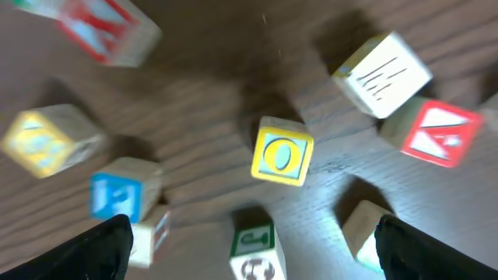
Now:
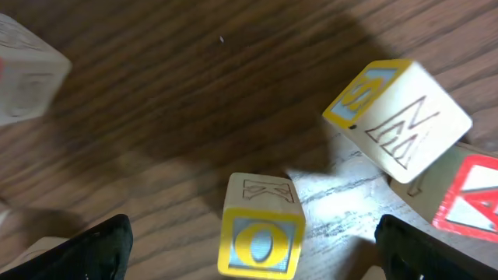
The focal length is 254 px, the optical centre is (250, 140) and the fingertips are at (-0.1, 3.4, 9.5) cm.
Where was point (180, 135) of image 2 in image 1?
[229, 85]
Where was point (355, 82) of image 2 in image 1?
[354, 53]
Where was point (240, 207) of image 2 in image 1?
[269, 127]
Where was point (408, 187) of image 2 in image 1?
[390, 131]
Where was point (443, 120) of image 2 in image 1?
[409, 74]
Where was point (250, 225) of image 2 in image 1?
[275, 141]
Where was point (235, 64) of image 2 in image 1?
[271, 36]
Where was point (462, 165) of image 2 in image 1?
[422, 108]
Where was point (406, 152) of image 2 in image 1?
[383, 96]
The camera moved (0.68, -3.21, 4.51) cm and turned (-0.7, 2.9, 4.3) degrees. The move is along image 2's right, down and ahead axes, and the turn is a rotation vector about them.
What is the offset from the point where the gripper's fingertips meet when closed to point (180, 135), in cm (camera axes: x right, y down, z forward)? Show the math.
Same point in image 1: (229, 85)
Lens distortion: small
Corrected for the turn = (229, 85) rotated by (0.7, -2.9, -4.3) degrees = (212, 84)
Disparity in y = 84 - 135 = -51 px
Pixels from centre = 84 - 140 = -56 px
Depth = (focal length × move down - pixels from centre × move ahead) / disparity = (254 × (-3.21) - (-56) × 4.51) / (-51) = (-815.34 - (-252.56)) / (-51) = -562.78 / (-51) = 11.0 cm
Right of the camera = (x - centre x) × depth / focal length = (180 - 250) × 11.0 / 254 = -3.0 cm
Down from the camera = (y - centre y) × depth / focal length = (135 - 140) × 11.0 / 254 = -0.2 cm
From the fingertips = (right, down, depth) - fingertips = (-3.0, -0.2, 11.0) - (-0.1, 3.4, 9.5) = (-2.9, -3.6, 1.5) cm
Between the fingers? no
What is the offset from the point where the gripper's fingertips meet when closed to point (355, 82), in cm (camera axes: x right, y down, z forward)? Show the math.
Same point in image 1: (354, 53)
Lens distortion: small
Corrected for the turn = (354, 53) rotated by (0.7, -2.9, -4.3) degrees = (333, 44)
Disparity in y = 44 - 82 = -38 px
Pixels from centre = 44 - 140 = -96 px
Depth = (focal length × move down - pixels from centre × move ahead) / disparity = (254 × (-3.21) - (-96) × 4.51) / (-38) = (-815.34 - (-432.96)) / (-38) = -382.38 / (-38) = 10.1 cm
Right of the camera = (x - centre x) × depth / focal length = (355 - 250) × 10.1 / 254 = 4.2 cm
Down from the camera = (y - centre y) × depth / focal length = (82 - 140) × 10.1 / 254 = -2.3 cm
From the fingertips = (right, down, depth) - fingertips = (4.2, -2.3, 10.1) - (-0.1, 3.4, 9.5) = (4.3, -5.7, 0.6) cm
Between the fingers? no
